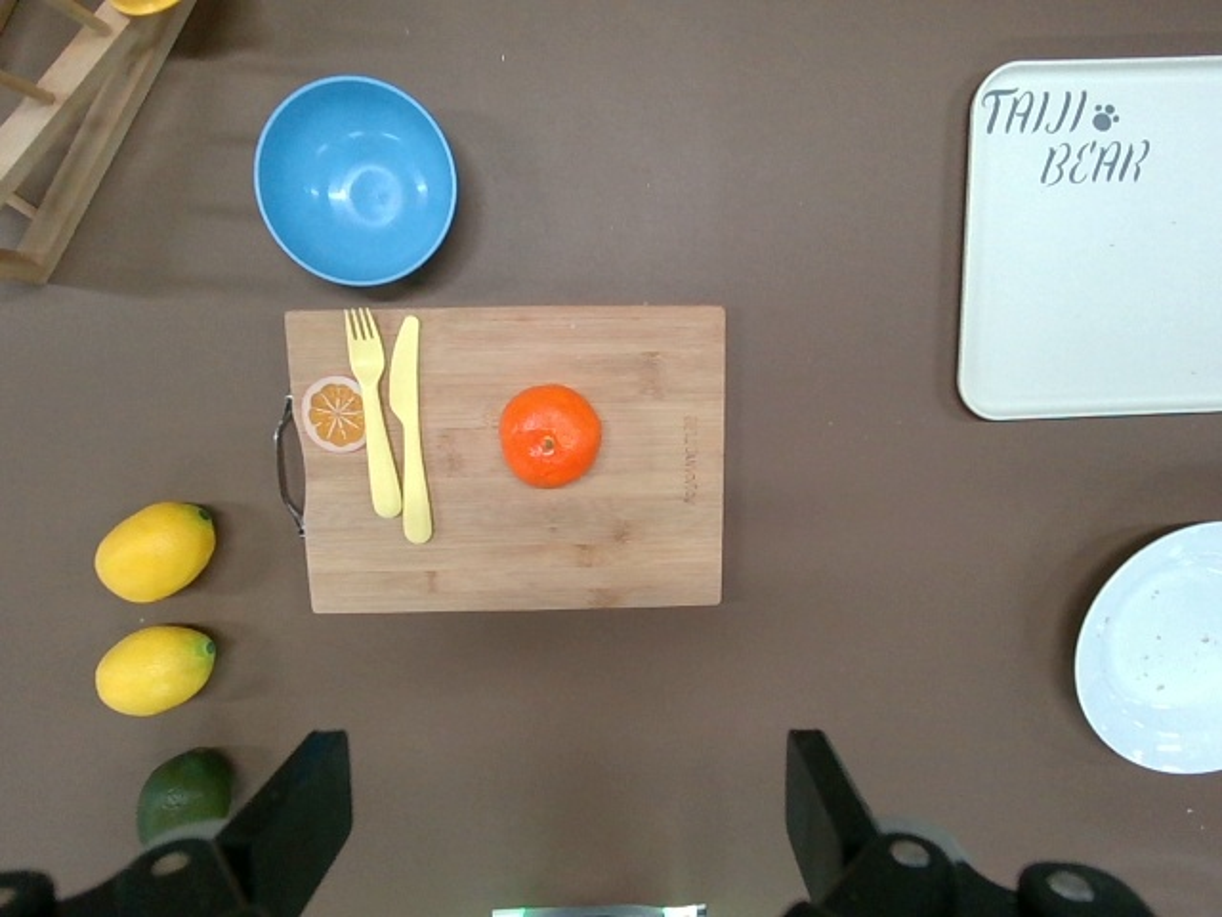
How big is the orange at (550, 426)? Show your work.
Real size: about 7.2 cm
Opposite edges: (550, 384), (550, 486)
Size in the image = 486 - 384 = 102 px
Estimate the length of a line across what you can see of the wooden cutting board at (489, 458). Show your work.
Real size: about 32.3 cm
Opposite edges: (305, 462), (723, 453)
Size in the image = sqrt((723 - 305)^2 + (462 - 453)^2) = 418 px
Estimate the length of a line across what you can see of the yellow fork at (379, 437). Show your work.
Real size: about 16.0 cm
Opposite edges: (359, 308), (392, 517)
Size in the image = sqrt((392 - 359)^2 + (517 - 308)^2) = 212 px
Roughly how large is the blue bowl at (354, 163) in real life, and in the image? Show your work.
Real size: about 13.6 cm
Opposite edges: (280, 105), (430, 255)
Size in the image = sqrt((430 - 280)^2 + (255 - 105)^2) = 212 px
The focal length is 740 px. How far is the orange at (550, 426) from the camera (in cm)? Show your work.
Depth = focal length * real size / size in the image = 740 * 7.2 / 102 = 52.2 cm
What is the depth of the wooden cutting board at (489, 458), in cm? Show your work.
Depth = focal length * real size / size in the image = 740 * 32.3 / 418 = 57.2 cm
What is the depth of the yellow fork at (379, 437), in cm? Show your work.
Depth = focal length * real size / size in the image = 740 * 16.0 / 212 = 55.8 cm
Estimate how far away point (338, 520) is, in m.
0.577
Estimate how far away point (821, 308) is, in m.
0.577
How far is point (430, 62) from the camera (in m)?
0.534
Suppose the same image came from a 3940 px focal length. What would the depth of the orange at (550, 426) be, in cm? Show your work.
Depth = focal length * real size / size in the image = 3940 * 7.2 / 102 = 278.1 cm
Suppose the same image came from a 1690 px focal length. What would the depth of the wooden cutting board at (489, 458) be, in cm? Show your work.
Depth = focal length * real size / size in the image = 1690 * 32.3 / 418 = 130.6 cm
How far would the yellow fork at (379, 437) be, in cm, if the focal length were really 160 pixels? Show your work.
Depth = focal length * real size / size in the image = 160 * 16.0 / 212 = 12.1 cm
